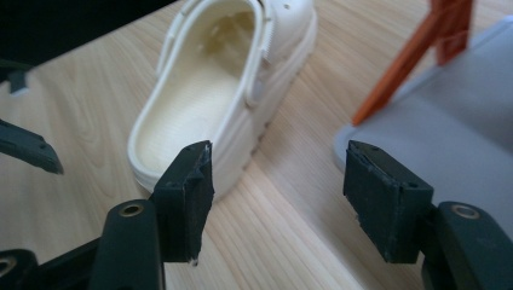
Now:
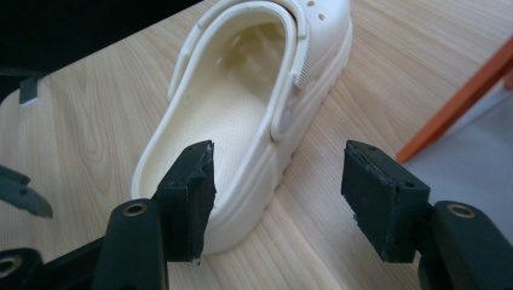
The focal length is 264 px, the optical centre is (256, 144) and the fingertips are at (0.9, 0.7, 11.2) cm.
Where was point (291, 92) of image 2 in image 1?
[261, 64]
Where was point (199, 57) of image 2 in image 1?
[183, 40]
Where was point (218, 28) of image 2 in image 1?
[199, 14]
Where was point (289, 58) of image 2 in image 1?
[258, 37]
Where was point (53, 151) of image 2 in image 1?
[48, 135]
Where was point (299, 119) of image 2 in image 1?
[271, 92]
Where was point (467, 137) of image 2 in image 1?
[410, 104]
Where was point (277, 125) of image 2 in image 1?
[251, 92]
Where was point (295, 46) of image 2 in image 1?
[263, 27]
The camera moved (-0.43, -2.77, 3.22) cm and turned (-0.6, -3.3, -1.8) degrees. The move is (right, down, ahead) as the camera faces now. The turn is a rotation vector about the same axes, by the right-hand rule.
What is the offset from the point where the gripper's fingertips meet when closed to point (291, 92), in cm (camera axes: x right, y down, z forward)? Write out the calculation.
Match in image 1: (261, 64)
Lens distortion: small
With the camera's turn undone = (261, 64) rotated by (0.6, 3.3, 1.8) degrees = (279, 61)
Disparity in y = 61 - 92 = -31 px
Pixels from centre = 61 - 144 = -83 px
Depth = (focal length * move down - pixels from centre * move ahead) / disparity = (264 * (-2.77) - (-83) * 3.22) / (-31) = (-731.28 - (-267.26)) / (-31) = -464.02 / (-31) = 15.0 cm
Right of the camera = (x - centre x) * depth / focal length = (291 - 256) * 15.0 / 264 = 2.0 cm
Down from the camera = (y - centre y) * depth / focal length = (92 - 144) * 15.0 / 264 = -3.0 cm
Offset = (right, down, depth) - fingertips = (2.0, -3.0, 15.0) - (0.9, 0.7, 11.2) = (1.1, -3.7, 3.8) cm
Between the fingers? no
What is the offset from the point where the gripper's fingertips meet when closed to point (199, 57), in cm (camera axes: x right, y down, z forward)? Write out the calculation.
Match in image 1: (183, 40)
Lens distortion: small
With the camera's turn undone = (183, 40) rotated by (0.6, 3.3, 1.8) degrees = (202, 36)
Disparity in y = 36 - 57 = -21 px
Pixels from centre = 36 - 144 = -108 px
Depth = (focal length * move down - pixels from centre * move ahead) / disparity = (264 * (-2.77) - (-108) * 3.22) / (-21) = (-731.28 - (-347.76)) / (-21) = -383.52 / (-21) = 18.3 cm
Right of the camera = (x - centre x) * depth / focal length = (199 - 256) * 18.3 / 264 = -4.0 cm
Down from the camera = (y - centre y) * depth / focal length = (57 - 144) * 18.3 / 264 = -6.0 cm
Offset = (right, down, depth) - fingertips = (-4.0, -6.0, 18.3) - (0.9, 0.7, 11.2) = (-4.9, -6.7, 7.1) cm
Between the fingers? no
